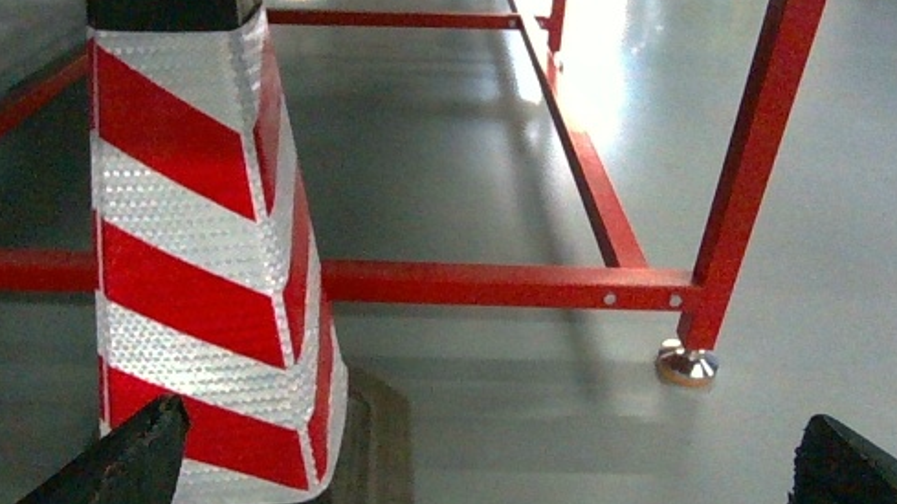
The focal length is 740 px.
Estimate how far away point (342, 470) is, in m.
0.767
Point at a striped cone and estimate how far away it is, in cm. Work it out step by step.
Position in the image: (215, 312)
Endpoints: (92, 158), (293, 148)
Size in pixels = √((293 − 92)² + (158 − 148)²) = 201 px
True size ≈ 16.3 cm
Distance from the camera = focal length × true size ÷ size in pixels = 740 × 16.3 ÷ 201 = 60.0 cm
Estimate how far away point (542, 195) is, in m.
1.450
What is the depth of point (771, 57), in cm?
74.7
